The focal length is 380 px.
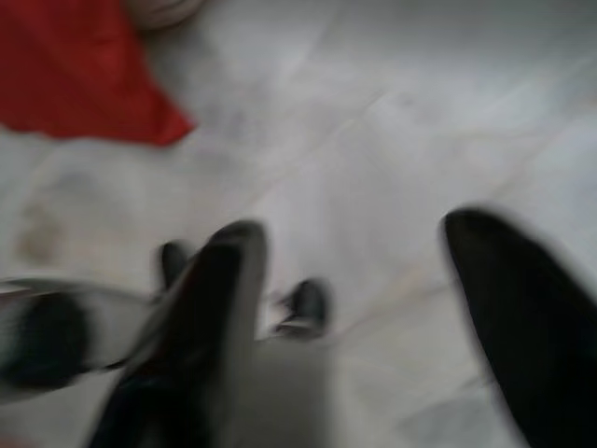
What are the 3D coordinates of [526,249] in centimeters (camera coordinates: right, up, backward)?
(4.5, -0.6, -7.4)

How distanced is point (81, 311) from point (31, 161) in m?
0.686

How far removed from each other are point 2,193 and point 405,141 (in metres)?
0.845

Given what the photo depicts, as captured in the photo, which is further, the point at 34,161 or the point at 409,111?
the point at 34,161

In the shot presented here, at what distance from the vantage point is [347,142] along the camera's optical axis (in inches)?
24.41

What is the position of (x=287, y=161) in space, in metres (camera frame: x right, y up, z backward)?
(-0.016, 0.096, -0.632)

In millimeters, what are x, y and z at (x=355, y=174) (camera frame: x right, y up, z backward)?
(96, 74, -619)

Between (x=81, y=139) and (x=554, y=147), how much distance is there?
0.879m

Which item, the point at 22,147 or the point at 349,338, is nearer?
the point at 349,338

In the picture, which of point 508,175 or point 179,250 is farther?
point 179,250

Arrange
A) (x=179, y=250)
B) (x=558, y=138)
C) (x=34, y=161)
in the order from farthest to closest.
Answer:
1. (x=34, y=161)
2. (x=179, y=250)
3. (x=558, y=138)

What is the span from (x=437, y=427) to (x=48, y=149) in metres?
0.929

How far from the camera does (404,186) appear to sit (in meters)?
0.610

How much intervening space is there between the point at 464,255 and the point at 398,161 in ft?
1.799

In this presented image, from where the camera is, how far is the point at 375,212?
616 mm

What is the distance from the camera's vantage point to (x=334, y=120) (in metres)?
0.623

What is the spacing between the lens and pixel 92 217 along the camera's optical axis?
77.8 centimetres

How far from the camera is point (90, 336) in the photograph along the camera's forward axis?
0.957 feet

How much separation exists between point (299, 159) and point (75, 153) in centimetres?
50.0

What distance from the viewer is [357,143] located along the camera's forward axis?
2.026 feet

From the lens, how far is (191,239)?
0.674m

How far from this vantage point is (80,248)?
0.781m

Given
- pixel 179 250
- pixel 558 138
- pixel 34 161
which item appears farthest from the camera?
pixel 34 161
